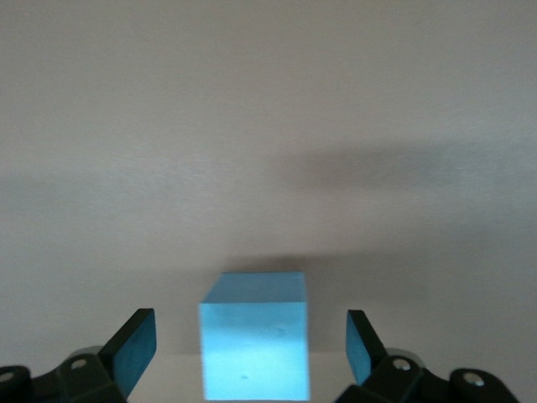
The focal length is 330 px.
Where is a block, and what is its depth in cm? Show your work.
Pixel: (252, 312)
Endpoints: (200, 338), (306, 335)
Size in pixels = sqrt((306 - 200)^2 + (338 - 335)^2) = 106 px
Actual size: about 6.1 cm
Depth = focal length * actual size / size in pixels = 330 * 6.1 / 106 = 19.0 cm
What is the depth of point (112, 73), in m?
0.235
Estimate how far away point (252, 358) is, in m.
0.187
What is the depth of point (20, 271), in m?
0.254
